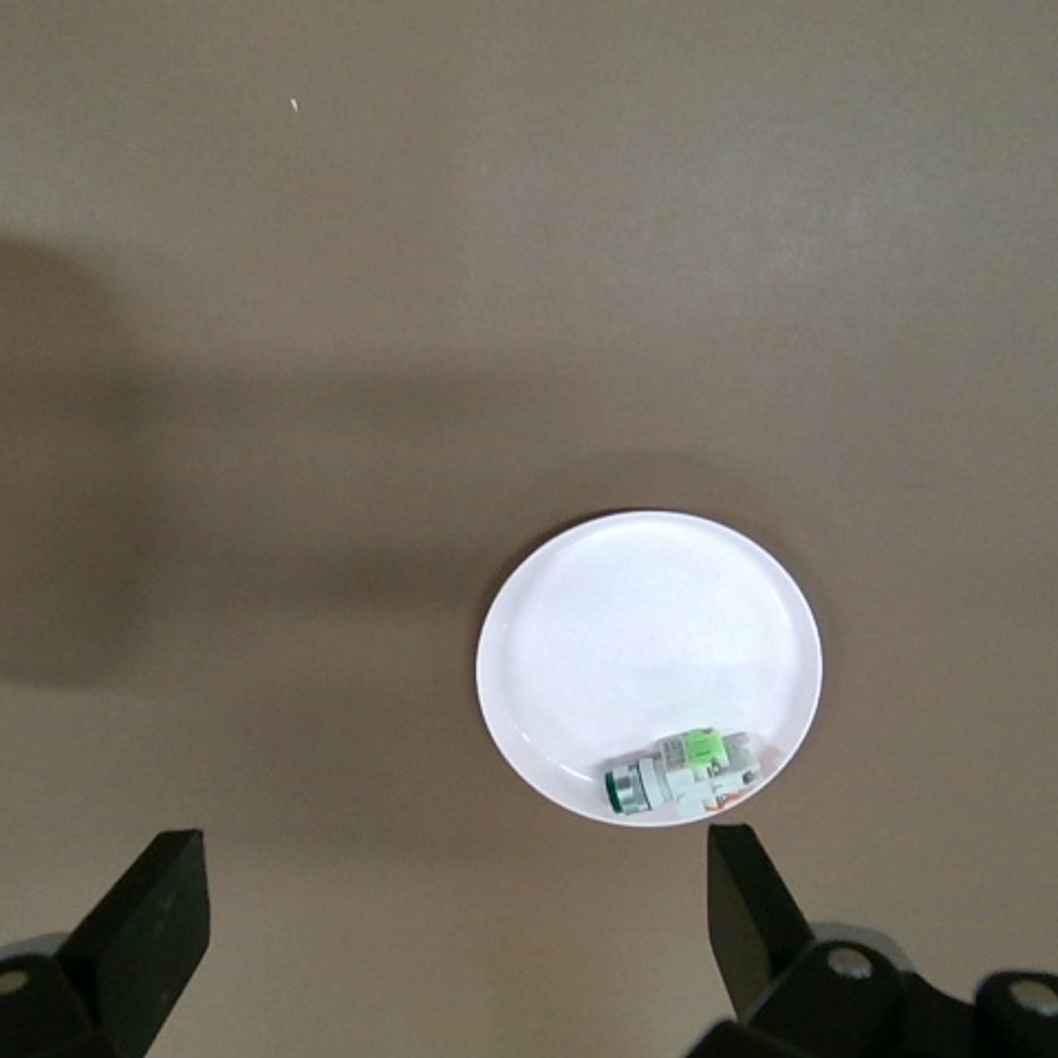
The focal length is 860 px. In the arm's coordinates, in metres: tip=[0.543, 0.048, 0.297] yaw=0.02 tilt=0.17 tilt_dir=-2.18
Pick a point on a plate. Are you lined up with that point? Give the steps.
Plate: at (649, 627)
Going straight down, the gripper lands at: (544, 501)
Error right in the image: about 0.058 m
Error up in the image: about -0.069 m
Image right, in the arm's axes = (cos(yaw), sin(yaw)) = (cos(0.02), sin(0.02)) = (1.000, 0.020)
Image up, in the arm's axes = (-sin(yaw), cos(yaw)) = (-0.020, 1.000)
Move = error right * image right + error up * image up = 0.058 * (1.000, 0.020) + (-0.069) * (-0.020, 1.000) = (0.059, -0.068) m
Goal = tip + move = (0.543, 0.048) + (0.059, -0.068) = (0.602, -0.020) m
Distance to move = sqrt(0.059^2 + (-0.068)^2) = 0.090 m
Lined up (within 0.02 m)? 0.090 >= 0.02, so no
